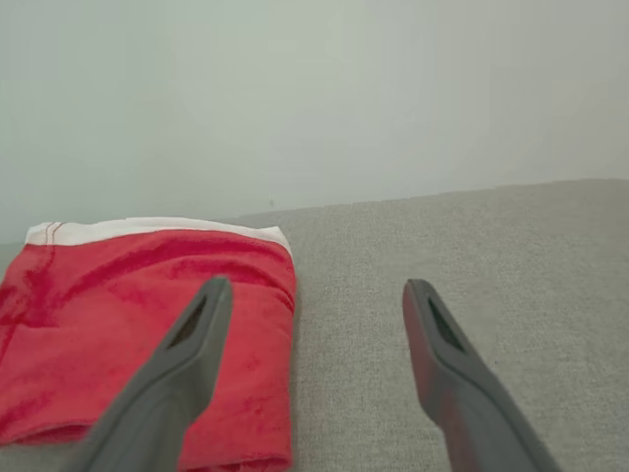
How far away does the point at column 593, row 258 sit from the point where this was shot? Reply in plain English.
The camera is separated from the point at column 593, row 258 by 0.298m.

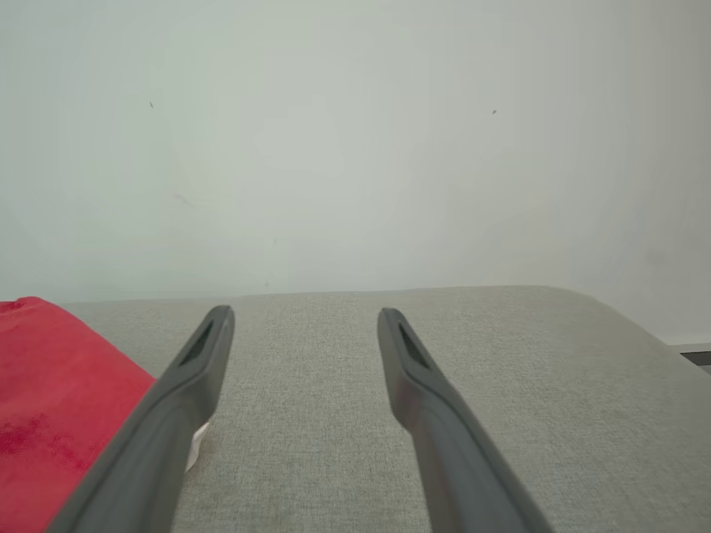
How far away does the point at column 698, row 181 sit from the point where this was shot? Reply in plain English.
The camera is separated from the point at column 698, row 181 by 0.683m.

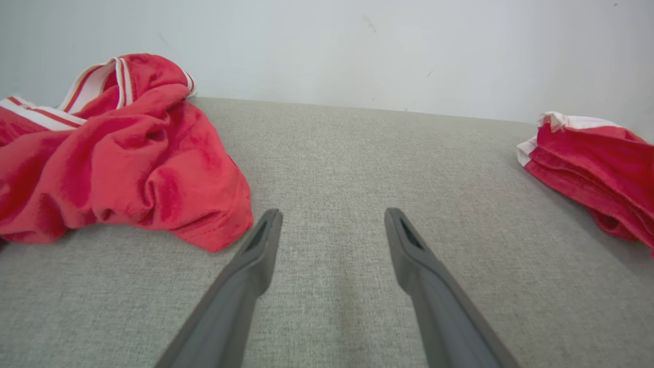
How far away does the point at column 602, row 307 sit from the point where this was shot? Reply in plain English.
The camera is separated from the point at column 602, row 307 by 0.150m.

